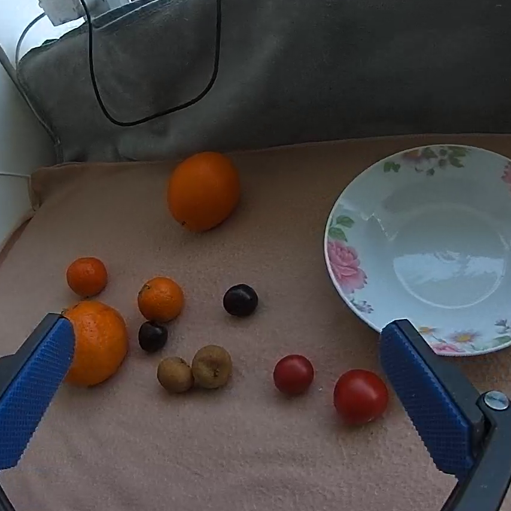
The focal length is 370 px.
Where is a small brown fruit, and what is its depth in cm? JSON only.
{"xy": [213, 362], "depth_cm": 22.5}
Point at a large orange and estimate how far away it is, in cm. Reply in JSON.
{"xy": [100, 327], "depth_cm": 25.3}
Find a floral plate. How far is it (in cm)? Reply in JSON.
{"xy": [453, 240], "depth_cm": 23.1}
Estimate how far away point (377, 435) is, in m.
0.167
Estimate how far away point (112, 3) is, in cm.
34.8
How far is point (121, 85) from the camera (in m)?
0.378
